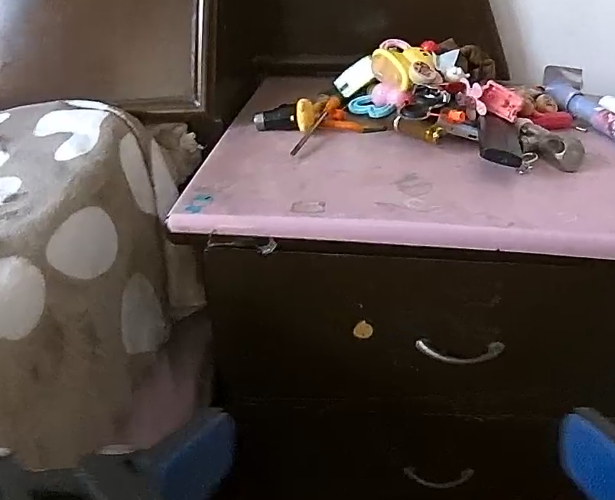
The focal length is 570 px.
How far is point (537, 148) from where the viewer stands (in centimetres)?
51.3

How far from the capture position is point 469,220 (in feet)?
1.373

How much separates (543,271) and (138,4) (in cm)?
46.3

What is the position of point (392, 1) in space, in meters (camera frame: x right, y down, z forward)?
(0.098, -0.314, 0.669)

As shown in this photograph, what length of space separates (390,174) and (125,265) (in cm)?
23.5

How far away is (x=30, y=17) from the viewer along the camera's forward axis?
555 millimetres

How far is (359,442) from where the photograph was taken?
1.784ft

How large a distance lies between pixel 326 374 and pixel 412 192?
0.175 meters

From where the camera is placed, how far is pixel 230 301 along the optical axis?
1.518ft

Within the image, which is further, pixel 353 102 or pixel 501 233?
pixel 353 102

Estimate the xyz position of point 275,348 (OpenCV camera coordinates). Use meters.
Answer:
(-0.028, 0.084, 0.486)

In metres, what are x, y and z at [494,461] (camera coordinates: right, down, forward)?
(0.191, 0.221, 0.547)

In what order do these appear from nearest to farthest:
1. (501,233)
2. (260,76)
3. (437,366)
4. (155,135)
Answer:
1. (501,233)
2. (437,366)
3. (155,135)
4. (260,76)

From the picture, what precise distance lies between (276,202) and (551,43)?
491 mm

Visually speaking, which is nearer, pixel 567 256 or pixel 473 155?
pixel 567 256

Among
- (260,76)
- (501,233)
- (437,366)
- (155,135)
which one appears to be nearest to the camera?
(501,233)

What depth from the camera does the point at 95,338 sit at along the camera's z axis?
1.321 feet

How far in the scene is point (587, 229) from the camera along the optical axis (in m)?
0.406

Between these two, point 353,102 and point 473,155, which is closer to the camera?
point 473,155

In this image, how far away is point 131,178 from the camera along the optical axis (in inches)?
19.06

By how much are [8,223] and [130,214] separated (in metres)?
0.110

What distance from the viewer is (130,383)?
1.405 feet

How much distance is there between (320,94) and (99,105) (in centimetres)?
23.8
